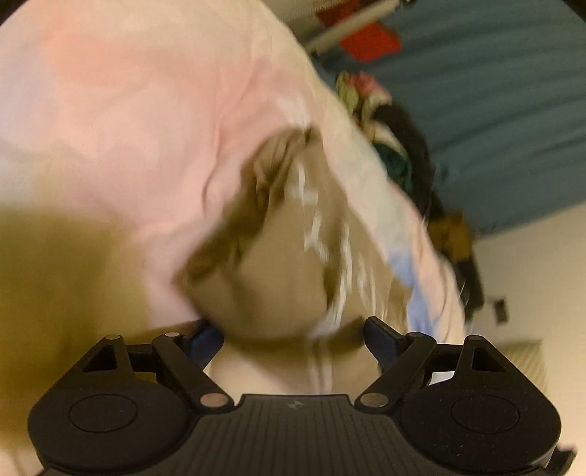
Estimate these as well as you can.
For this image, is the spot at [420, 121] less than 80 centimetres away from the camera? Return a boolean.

False

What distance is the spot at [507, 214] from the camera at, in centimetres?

I'd estimate 156.0 centimetres.

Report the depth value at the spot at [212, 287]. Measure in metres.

The spot at [212, 287] sits about 0.120 metres away.

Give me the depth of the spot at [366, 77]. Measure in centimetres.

About 102.3 centimetres.

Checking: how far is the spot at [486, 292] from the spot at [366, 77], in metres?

My estimate is 1.544 metres.

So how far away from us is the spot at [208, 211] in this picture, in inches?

The spot at [208, 211] sits about 6.3 inches away.

